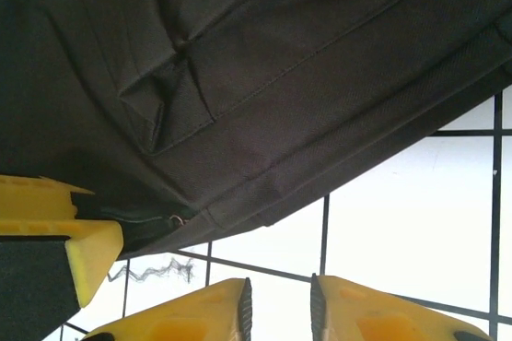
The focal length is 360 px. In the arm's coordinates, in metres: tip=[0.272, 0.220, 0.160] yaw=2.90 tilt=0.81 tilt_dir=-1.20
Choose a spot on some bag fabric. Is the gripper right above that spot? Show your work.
Bag fabric: at (206, 81)
Spot straight below the gripper: (409, 252)
Offset right in the image ~ -0.078 m
Offset up in the image ~ 0.096 m
Image right, in the arm's axes = (cos(yaw), sin(yaw)) = (cos(2.90), sin(2.90)) = (-0.971, 0.239)
Image up, in the arm's axes = (-sin(yaw), cos(yaw)) = (-0.239, -0.971)
Move = offset right * image right + offset up * image up = -0.078 * (-0.971, 0.239) + 0.096 * (-0.239, -0.971) = (0.053, -0.112) m
New position = tip + move = (0.272, 0.220) + (0.053, -0.112) = (0.325, 0.108) m
Distance to move = sqrt(0.053**2 + (-0.112)**2) = 0.124 m
Lined up (within 0.02 m)? 0.124 >= 0.02, so no
